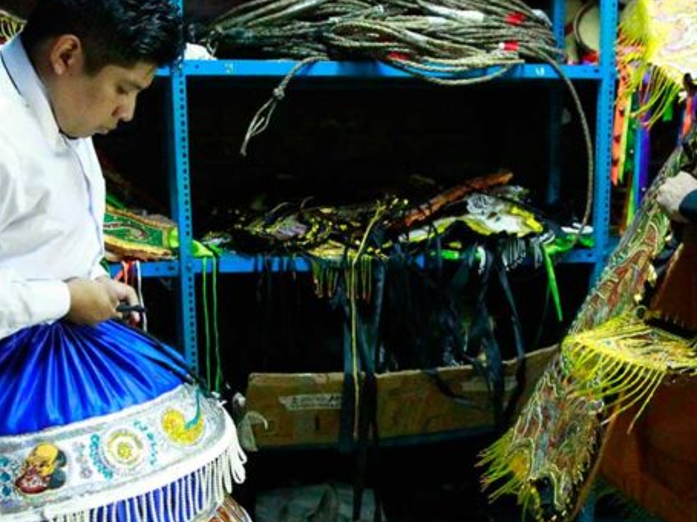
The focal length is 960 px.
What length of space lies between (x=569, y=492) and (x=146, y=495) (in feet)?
3.09

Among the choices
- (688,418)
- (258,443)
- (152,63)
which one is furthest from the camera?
(258,443)

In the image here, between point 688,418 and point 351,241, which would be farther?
point 351,241

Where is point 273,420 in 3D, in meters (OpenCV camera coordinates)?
(-0.20, 0.42, 2.51)

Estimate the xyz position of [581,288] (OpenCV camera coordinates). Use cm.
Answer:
(77, 9, 315)

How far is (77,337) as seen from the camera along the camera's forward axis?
1501mm

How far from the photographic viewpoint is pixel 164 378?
154 cm

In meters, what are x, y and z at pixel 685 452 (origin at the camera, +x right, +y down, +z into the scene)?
(0.71, 0.41, 2.00)

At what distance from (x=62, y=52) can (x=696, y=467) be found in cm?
149

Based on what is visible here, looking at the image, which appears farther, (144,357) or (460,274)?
(460,274)

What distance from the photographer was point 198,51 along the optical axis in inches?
94.7

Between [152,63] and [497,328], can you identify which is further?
[497,328]

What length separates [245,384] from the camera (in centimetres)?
264

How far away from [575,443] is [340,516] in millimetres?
1132

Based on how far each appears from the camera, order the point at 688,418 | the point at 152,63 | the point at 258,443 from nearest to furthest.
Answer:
1. the point at 152,63
2. the point at 688,418
3. the point at 258,443

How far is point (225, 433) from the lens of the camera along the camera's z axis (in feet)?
5.16

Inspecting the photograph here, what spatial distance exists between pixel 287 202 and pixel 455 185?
505mm

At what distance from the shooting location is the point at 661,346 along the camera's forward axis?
5.95 ft

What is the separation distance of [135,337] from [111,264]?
77cm

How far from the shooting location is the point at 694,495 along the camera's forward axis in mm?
2024

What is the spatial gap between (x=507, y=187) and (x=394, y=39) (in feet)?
1.96

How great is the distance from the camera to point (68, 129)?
1.52m

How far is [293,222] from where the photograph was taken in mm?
2609
